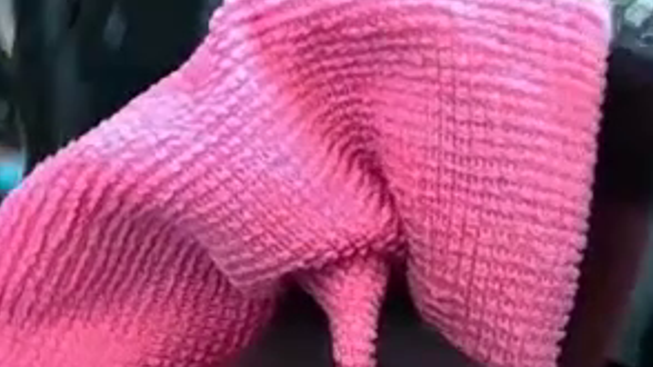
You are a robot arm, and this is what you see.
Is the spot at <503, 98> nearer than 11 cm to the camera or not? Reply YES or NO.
YES
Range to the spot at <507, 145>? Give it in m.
Close to 0.085 m.
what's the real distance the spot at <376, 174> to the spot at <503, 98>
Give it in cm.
Approximately 1.8 cm.
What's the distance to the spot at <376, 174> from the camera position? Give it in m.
The spot at <376, 174> sits about 0.091 m away.
